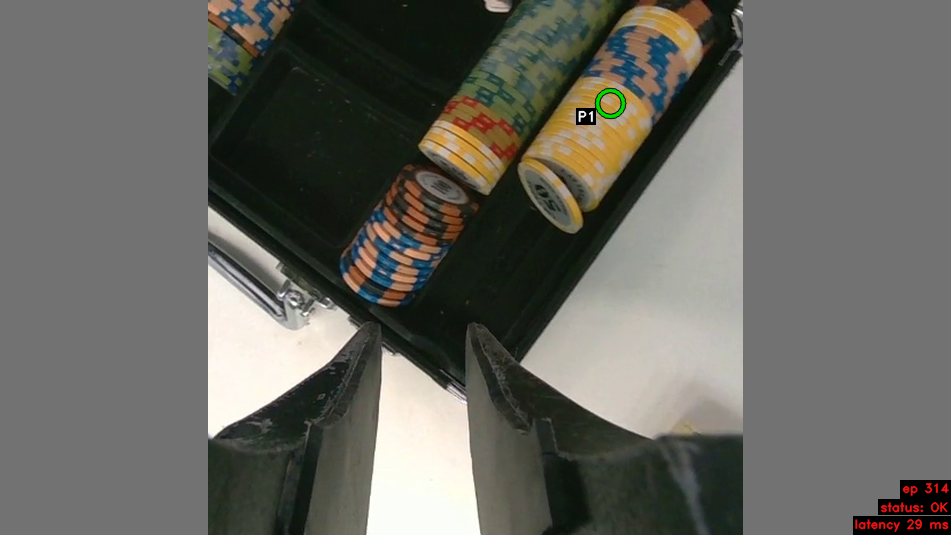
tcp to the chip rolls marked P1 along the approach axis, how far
10.3 cm more.
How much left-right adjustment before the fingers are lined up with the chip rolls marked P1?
Roughly 7.7 cm to the right for the chip rolls marked P1.
